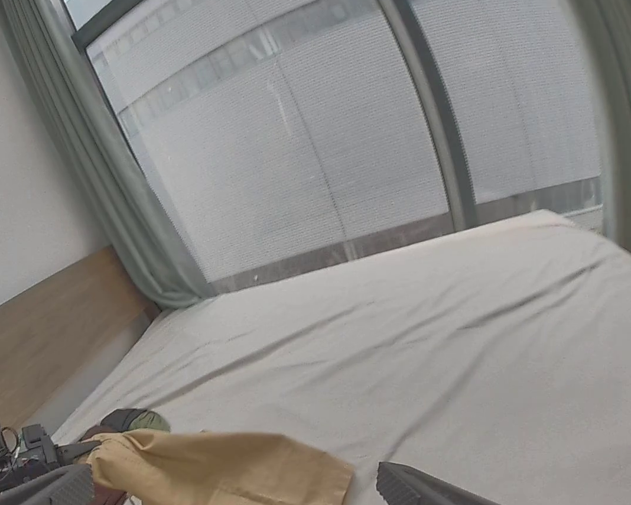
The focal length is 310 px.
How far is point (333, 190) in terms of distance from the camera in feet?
4.81

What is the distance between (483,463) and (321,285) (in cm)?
90.4

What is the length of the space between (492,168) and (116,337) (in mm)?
1826

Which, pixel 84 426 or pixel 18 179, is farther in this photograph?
pixel 18 179

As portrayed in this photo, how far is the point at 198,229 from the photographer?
1542 mm

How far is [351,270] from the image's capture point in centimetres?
128.1

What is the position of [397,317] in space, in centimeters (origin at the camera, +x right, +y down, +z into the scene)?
(22.9, 17.2, 84.3)

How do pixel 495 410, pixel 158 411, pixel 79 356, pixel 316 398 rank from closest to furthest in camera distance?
pixel 495 410 < pixel 316 398 < pixel 158 411 < pixel 79 356

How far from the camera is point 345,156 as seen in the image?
56.00 inches

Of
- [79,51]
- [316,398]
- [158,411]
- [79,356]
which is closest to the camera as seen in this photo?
[316,398]

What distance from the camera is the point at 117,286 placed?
1299 millimetres

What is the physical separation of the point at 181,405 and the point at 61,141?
4.791ft

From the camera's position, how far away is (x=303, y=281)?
134.0cm

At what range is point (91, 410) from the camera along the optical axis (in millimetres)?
768

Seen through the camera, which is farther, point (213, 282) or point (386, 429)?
point (213, 282)

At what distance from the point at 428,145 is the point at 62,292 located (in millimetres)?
1716

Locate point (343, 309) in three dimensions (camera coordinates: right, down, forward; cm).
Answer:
(9.2, 17.8, 98.2)

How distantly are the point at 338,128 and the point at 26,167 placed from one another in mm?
1452

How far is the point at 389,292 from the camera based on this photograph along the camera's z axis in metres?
1.00

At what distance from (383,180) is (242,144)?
0.67 metres

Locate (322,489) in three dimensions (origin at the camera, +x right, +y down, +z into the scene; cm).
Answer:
(2.9, 34.6, 37.8)

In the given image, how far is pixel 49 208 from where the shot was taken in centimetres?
108.7

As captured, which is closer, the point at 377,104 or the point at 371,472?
the point at 371,472
